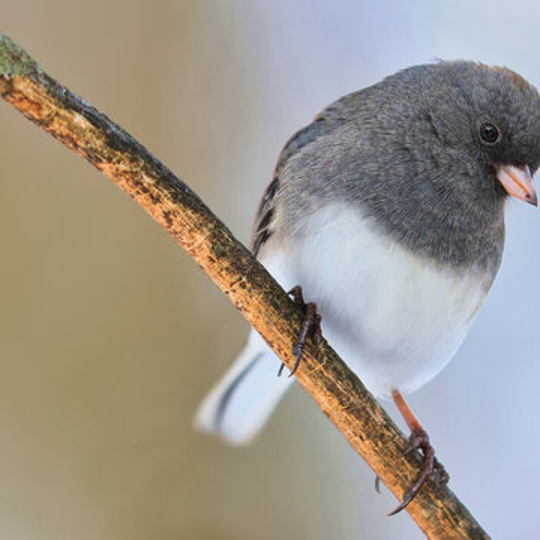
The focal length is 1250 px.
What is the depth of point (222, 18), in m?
0.429
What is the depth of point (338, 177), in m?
0.297
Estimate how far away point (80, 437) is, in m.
0.390
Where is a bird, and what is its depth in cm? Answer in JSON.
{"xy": [389, 236], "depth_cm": 29.1}
